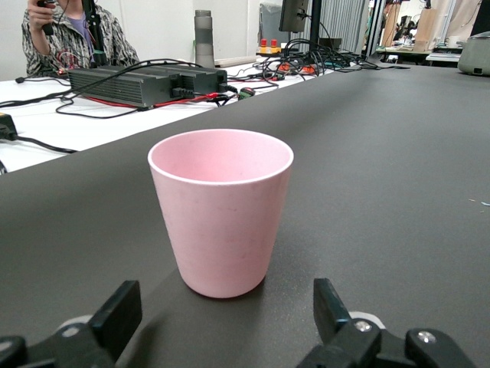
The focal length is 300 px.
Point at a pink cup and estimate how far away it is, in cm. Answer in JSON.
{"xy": [227, 228], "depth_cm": 13.8}
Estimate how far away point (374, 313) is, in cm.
16.4
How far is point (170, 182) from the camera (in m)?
0.131
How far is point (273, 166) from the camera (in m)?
0.178
